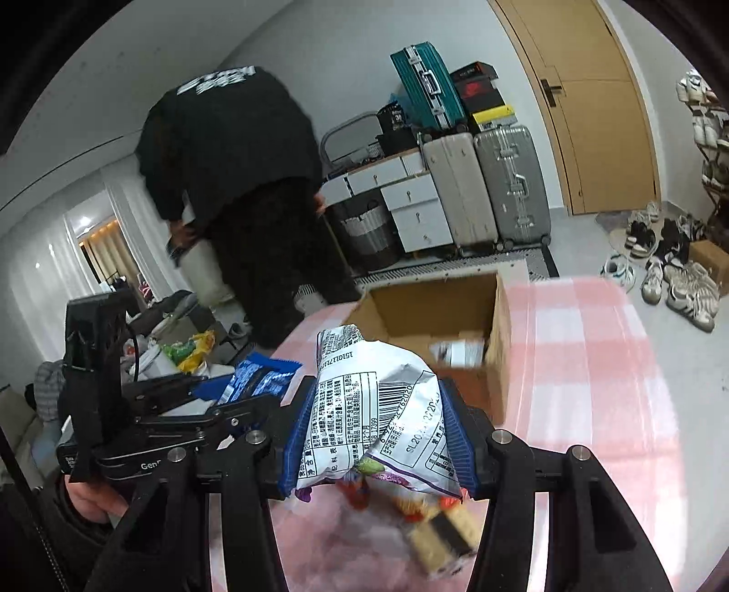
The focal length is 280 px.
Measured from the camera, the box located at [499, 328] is 28.5 cm away.
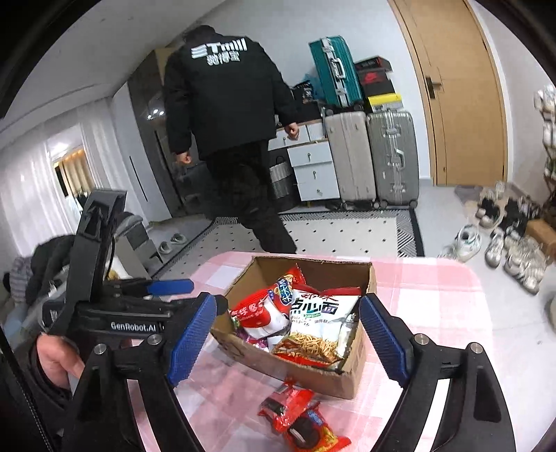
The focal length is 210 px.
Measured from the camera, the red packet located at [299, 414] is 20.6 cm away.
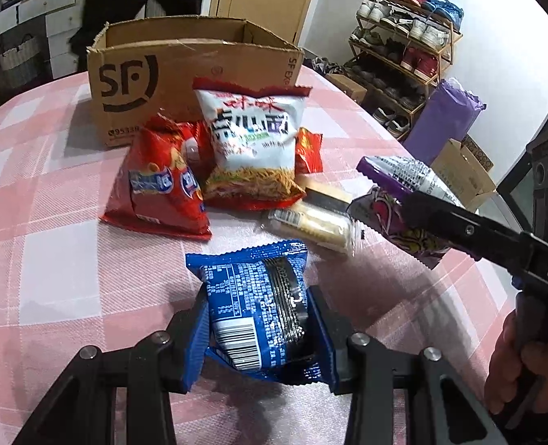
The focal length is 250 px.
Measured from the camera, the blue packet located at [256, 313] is 10.0 cm away.
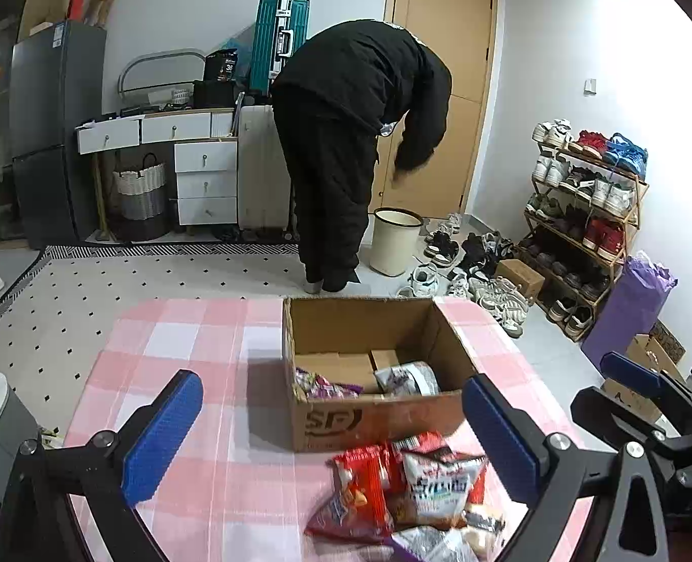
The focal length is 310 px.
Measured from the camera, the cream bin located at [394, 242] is 180.2 cm away.
